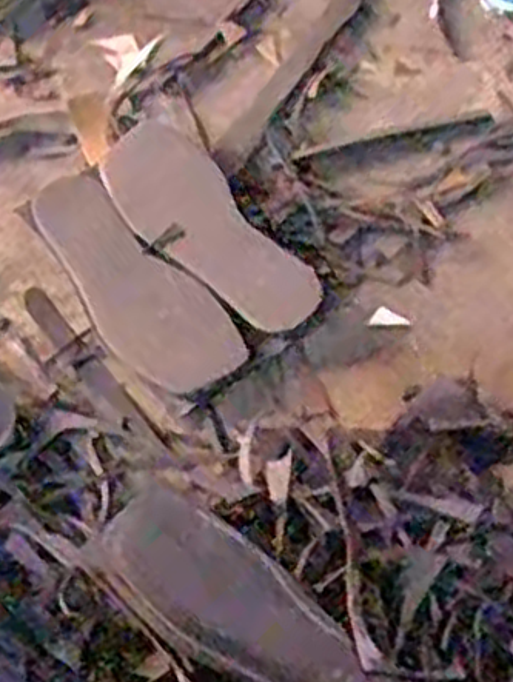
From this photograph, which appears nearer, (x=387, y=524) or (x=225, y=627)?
(x=225, y=627)

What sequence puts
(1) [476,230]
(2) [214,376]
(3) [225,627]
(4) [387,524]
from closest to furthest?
(3) [225,627]
(4) [387,524]
(2) [214,376]
(1) [476,230]

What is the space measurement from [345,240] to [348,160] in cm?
8.3

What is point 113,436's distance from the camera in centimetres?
75.8

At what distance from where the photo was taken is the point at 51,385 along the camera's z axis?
0.78 m

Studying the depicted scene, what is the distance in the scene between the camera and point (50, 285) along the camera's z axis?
827 mm

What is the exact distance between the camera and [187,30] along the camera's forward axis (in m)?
0.99

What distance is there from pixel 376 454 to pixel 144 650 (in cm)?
22.1

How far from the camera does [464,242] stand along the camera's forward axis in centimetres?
86.0

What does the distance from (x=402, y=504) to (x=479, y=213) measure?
0.901ft

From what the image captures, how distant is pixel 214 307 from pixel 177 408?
0.292 feet

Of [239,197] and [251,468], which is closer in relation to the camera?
[251,468]

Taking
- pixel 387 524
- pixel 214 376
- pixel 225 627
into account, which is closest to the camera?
pixel 225 627

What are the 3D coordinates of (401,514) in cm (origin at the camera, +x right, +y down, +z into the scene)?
(9.7, 11.7, 71.8)

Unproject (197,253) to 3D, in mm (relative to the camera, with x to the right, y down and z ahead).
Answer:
(-46, -69, 831)

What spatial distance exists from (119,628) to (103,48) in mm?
578

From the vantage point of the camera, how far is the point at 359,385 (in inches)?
31.01

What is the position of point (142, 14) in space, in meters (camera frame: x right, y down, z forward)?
(-0.110, -0.313, 1.013)

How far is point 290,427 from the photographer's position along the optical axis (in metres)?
0.76

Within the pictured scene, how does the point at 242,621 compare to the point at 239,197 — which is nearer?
the point at 242,621

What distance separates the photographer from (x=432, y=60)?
3.167ft

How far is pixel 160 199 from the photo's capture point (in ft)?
2.79

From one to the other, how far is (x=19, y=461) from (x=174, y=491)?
0.12 meters
